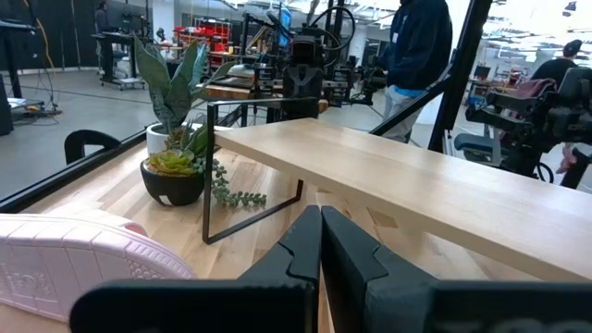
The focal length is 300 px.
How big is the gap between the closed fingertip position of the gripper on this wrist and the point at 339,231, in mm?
27

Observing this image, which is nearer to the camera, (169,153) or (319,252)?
(319,252)

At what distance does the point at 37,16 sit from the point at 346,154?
4545mm

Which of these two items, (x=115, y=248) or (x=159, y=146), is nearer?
(x=115, y=248)

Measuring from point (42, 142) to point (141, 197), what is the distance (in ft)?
10.163

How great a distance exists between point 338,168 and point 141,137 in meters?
0.614

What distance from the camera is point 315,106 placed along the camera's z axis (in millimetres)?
503

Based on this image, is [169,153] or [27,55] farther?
[27,55]

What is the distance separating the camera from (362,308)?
0.063m

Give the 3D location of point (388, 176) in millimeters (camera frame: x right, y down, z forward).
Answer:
(86, 7, 288)

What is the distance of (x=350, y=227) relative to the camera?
86mm

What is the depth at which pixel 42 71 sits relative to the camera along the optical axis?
3565 millimetres

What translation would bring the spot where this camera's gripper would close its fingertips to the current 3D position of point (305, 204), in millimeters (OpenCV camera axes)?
(3, 45, 425)

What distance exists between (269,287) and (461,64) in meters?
0.833

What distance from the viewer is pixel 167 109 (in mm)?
558

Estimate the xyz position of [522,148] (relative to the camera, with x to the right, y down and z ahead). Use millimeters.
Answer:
(620, -57, 820)

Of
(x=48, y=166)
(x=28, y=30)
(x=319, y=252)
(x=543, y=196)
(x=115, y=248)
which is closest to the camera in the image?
(x=319, y=252)

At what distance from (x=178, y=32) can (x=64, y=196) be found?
12.149 feet

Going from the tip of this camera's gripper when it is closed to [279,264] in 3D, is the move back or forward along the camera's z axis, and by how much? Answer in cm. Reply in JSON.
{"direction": "back", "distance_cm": 4.5}

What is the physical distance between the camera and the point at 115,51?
13.141 feet

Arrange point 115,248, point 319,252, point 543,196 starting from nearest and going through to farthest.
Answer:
point 319,252 < point 115,248 < point 543,196

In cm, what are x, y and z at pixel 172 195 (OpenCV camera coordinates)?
(-19.1, 4.0, 45.5)

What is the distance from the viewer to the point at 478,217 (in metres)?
0.229

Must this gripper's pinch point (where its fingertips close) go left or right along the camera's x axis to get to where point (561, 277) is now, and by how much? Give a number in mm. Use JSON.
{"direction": "right", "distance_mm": 151}

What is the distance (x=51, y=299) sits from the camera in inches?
10.14

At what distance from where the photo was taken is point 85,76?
413.4cm

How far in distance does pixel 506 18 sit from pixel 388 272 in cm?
429.2
